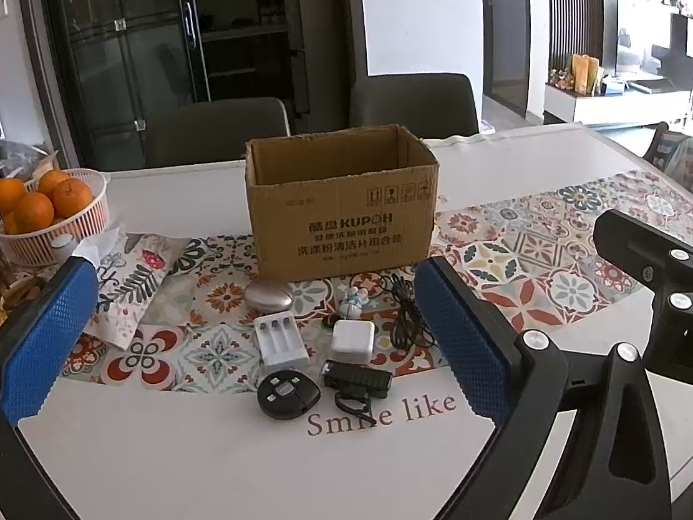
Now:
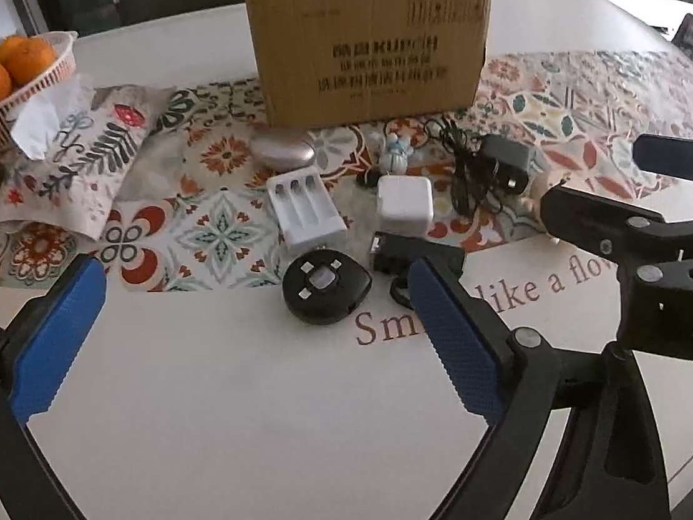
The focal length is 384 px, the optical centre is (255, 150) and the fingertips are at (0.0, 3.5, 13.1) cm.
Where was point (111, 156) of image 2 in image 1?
[139, 291]
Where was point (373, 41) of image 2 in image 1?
[340, 219]
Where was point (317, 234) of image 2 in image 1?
[287, 359]
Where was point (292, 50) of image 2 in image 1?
[278, 227]
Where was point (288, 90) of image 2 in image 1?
[274, 256]
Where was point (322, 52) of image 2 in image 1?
[301, 228]
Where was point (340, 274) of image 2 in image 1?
[298, 387]
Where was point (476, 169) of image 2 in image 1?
[415, 315]
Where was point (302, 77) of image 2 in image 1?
[285, 246]
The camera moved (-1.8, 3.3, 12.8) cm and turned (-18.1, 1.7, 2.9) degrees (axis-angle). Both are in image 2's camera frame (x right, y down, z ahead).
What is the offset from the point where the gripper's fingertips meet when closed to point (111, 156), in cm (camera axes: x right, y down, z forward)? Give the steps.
Same point in image 1: (139, 291)
Lens distortion: too large to triangulate
Depth by eye ≈ 35.2 cm
Right of the camera ≈ -13.8 cm
Down from the camera ≈ 0.6 cm
From the fingertips = (right, down, depth) − fingertips = (-13.8, 0.6, 35.2) − (0.0, 3.5, 13.1) = (-13.8, -2.9, 22.1) cm
If I closed now, would that point be between the fingertips? no
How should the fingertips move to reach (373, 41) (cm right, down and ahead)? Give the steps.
Same point in image 1: (340, 219)
Lens distortion: too large to triangulate
Depth by eye ≈ 32.2 cm
Right of the camera ≈ 10.5 cm
Down from the camera ≈ -9.7 cm
From the fingertips = (right, down, depth) − fingertips = (10.5, -9.7, 32.2) − (0.0, 3.5, 13.1) = (10.5, -13.2, 19.1) cm
If I closed now, would that point be between the fingertips? no
